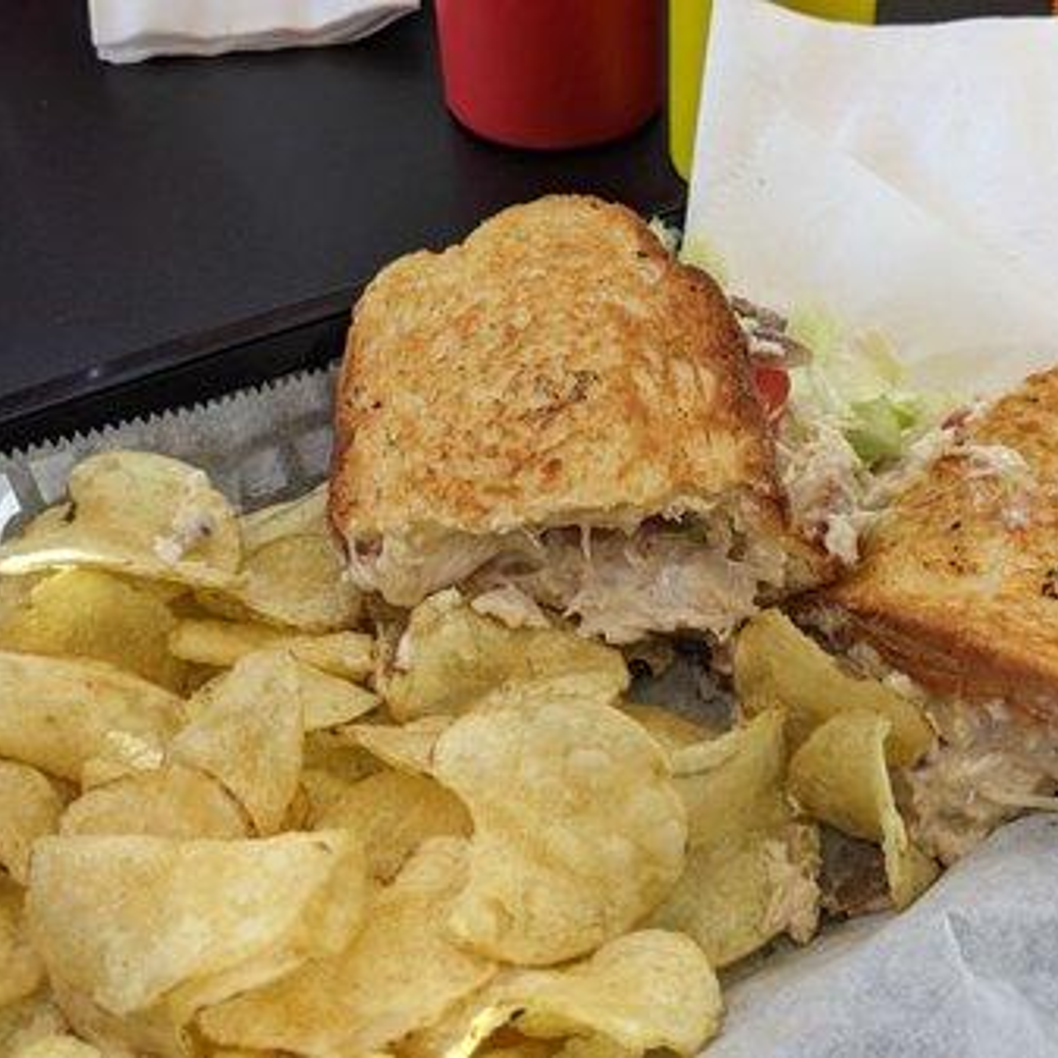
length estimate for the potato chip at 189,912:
58 millimeters
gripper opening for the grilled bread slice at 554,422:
101 millimeters
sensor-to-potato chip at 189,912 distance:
400 millimeters
